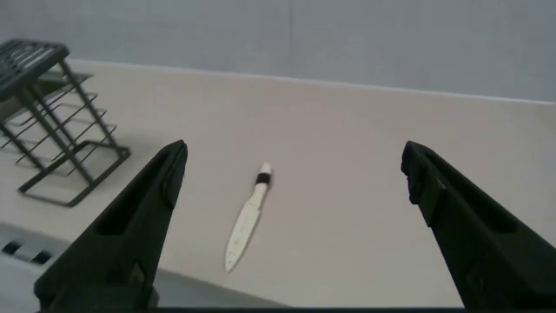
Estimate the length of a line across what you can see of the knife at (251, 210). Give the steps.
Actual size ~ 17.9 cm
Edge pixels: (225, 270), (271, 167)
Apparent size = sqrt((271 - 225)**2 + (270 - 167)**2) = 113 px
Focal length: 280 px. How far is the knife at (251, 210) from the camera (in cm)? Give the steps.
Distance = focal length * actual size / apparent size = 280 * 17.9 / 113 = 44.4 cm
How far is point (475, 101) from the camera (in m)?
0.627
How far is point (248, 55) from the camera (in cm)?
78.8
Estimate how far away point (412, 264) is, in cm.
36.4
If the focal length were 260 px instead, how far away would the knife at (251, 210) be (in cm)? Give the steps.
Distance = focal length * actual size / apparent size = 260 * 17.9 / 113 = 41.2 cm
